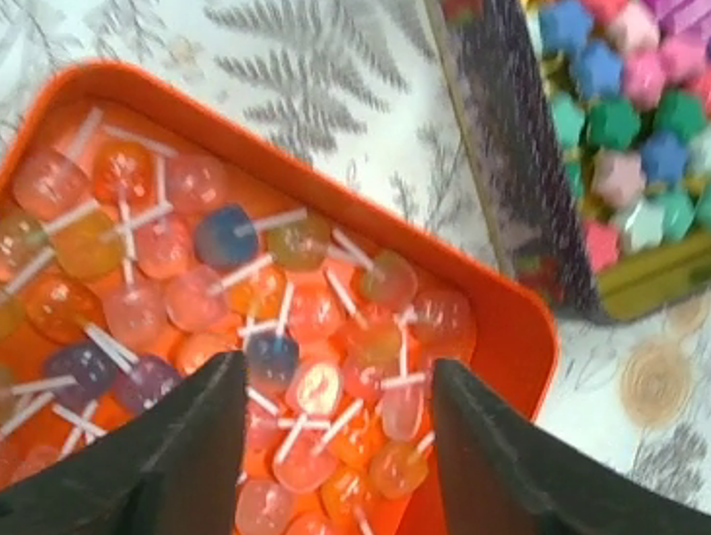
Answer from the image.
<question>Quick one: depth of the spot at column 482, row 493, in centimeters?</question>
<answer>around 9.2 cm</answer>
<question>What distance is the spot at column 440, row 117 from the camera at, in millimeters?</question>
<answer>around 309 mm</answer>
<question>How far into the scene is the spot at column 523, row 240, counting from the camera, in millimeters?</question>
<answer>around 297 mm</answer>
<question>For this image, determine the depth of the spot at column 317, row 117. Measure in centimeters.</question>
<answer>around 29.0 cm</answer>
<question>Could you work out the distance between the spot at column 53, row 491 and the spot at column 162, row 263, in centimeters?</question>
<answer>around 18.8 cm</answer>
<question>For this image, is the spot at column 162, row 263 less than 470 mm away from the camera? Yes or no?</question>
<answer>yes</answer>
